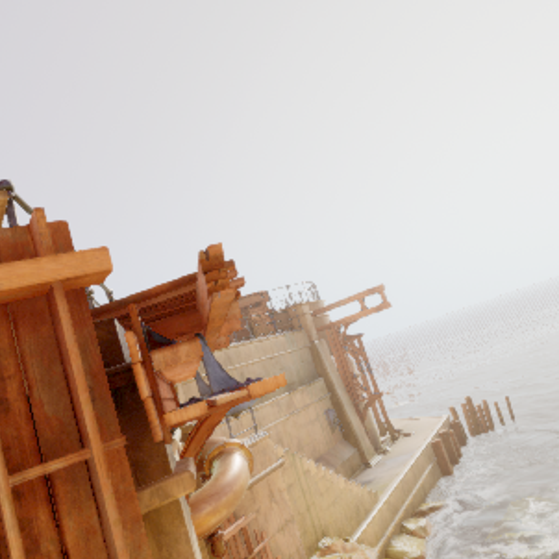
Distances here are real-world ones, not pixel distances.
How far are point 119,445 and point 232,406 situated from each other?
1.40 meters

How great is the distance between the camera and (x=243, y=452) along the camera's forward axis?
9.12 m

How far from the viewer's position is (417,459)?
74.0ft

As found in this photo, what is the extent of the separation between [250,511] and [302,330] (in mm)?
12835

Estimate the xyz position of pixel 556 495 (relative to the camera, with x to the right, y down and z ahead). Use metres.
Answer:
(9.68, 7.43, 20.85)

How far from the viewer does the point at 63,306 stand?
316 centimetres

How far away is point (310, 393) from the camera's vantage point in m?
23.2

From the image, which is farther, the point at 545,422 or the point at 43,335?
the point at 545,422

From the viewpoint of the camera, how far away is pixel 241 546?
1191 cm

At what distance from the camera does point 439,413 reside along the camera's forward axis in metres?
46.3

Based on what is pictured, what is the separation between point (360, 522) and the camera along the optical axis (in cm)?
1692

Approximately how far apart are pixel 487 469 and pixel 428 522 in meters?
8.88

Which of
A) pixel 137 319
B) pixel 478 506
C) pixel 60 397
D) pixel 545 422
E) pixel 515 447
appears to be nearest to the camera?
pixel 60 397

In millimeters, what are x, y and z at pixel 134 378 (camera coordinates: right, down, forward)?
(-829, 558, 3560)

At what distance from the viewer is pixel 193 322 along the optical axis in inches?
185

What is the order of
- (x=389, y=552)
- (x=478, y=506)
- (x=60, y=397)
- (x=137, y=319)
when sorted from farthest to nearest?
(x=478, y=506), (x=389, y=552), (x=137, y=319), (x=60, y=397)

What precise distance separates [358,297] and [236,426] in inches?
371

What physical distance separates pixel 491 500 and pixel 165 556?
22.2m

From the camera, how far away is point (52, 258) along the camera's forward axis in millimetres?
3157

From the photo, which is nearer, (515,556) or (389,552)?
(515,556)

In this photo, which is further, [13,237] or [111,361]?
[111,361]

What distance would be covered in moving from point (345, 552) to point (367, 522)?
2281 mm

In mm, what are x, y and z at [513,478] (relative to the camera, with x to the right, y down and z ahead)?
(9553, 7973, 24322)
